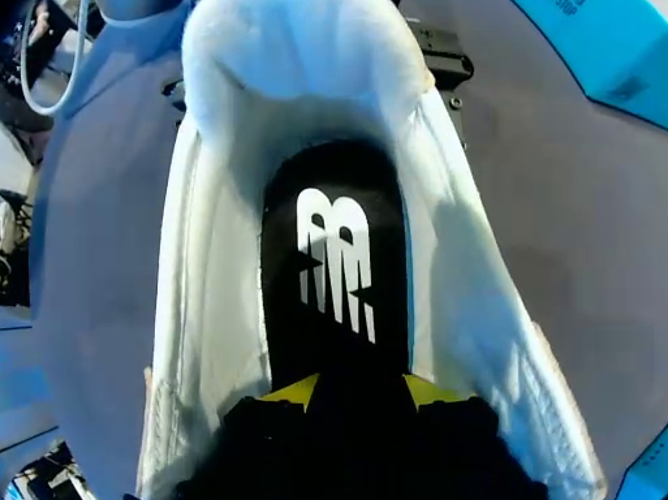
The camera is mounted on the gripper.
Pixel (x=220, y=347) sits 0.08 m from the camera.
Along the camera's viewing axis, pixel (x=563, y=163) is 0.14 m out.
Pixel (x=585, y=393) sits 0.11 m from the camera.
